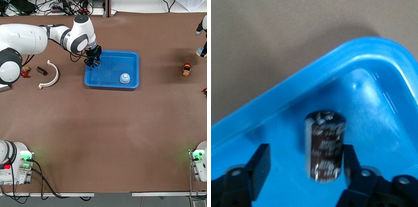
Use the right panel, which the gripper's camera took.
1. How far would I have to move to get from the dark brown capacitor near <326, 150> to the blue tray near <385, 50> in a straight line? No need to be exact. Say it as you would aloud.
eight centimetres
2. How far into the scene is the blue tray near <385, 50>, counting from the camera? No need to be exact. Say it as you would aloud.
twelve centimetres
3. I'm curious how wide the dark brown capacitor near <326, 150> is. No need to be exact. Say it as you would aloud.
three centimetres
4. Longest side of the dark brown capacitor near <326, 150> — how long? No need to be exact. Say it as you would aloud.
five centimetres
